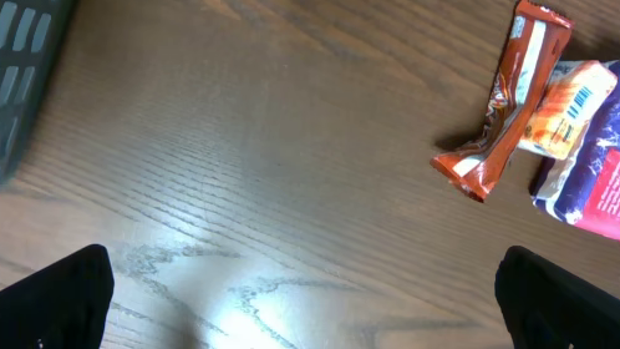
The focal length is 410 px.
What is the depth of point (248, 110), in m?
0.334
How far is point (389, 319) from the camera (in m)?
0.360
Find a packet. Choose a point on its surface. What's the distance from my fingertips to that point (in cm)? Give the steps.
Where the fingertips would meet: at (299, 268), depth ≈ 9.5 cm
Packet: at (472, 166), depth ≈ 31.5 cm
Ahead = object depth - fingertip depth = 31.5 - 9.5 = 22.0 cm
Right of the fingertips ≈ 13.3 cm
Down from the fingertips ≈ -0.2 cm
Total distance = √(ahead² + right² + down²) = √(22.0² + 13.3² + (-0.2)²) = 25.7 cm
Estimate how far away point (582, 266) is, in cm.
36.7
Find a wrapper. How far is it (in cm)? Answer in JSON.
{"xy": [619, 191], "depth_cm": 29.8}
